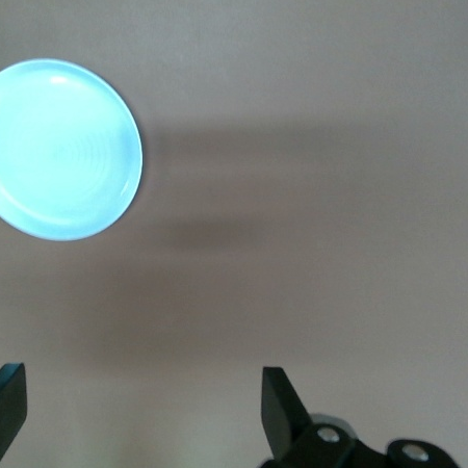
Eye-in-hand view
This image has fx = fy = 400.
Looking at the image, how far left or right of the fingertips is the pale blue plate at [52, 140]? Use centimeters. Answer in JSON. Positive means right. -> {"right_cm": -11.5}
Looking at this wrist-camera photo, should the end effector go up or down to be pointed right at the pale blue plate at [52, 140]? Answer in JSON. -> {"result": "up"}
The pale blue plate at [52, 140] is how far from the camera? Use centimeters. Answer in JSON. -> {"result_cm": 42.5}
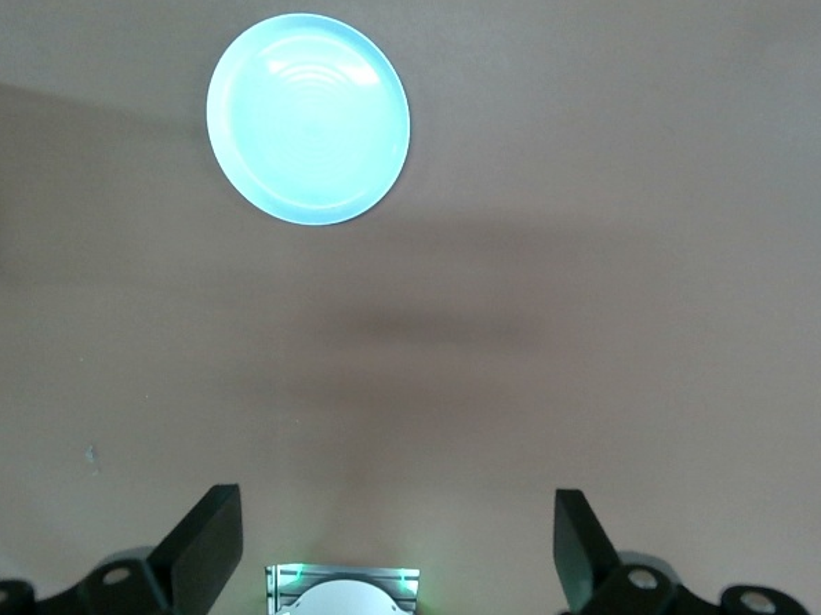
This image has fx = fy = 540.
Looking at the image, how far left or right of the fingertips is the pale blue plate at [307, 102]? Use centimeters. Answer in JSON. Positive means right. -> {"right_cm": -10.9}
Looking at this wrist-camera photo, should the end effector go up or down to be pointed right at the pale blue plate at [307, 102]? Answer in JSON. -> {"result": "up"}
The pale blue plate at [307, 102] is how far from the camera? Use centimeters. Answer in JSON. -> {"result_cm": 49.8}
